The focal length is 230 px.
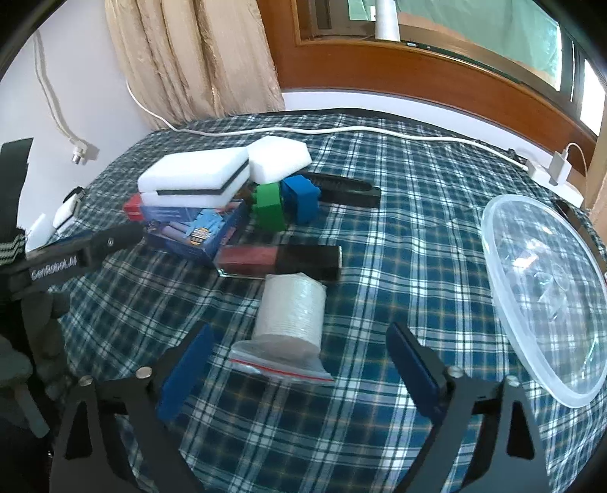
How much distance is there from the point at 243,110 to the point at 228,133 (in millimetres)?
128

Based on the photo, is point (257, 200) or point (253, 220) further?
point (253, 220)

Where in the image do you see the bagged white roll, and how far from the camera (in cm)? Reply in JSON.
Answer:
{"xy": [290, 322], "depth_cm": 11.3}

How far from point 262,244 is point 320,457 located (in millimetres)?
162

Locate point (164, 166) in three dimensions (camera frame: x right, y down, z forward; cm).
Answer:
(-11.1, -7.7, 15.9)

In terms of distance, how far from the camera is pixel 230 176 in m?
0.155

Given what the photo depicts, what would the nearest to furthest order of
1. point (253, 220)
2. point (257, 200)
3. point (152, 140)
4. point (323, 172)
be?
point (257, 200) < point (253, 220) < point (323, 172) < point (152, 140)

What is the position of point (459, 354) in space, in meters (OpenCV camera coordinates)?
(0.106, 0.063, 0.118)

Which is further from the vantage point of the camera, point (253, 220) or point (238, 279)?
point (253, 220)

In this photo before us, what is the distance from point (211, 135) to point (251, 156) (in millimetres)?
236

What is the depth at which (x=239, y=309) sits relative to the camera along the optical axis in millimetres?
156

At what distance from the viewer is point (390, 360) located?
0.410 feet

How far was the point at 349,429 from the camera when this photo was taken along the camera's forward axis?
102mm

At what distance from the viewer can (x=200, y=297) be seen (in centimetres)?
16.6

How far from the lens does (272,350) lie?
111 millimetres

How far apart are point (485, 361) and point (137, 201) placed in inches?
12.54

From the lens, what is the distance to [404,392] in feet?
0.364

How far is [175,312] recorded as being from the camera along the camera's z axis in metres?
0.159
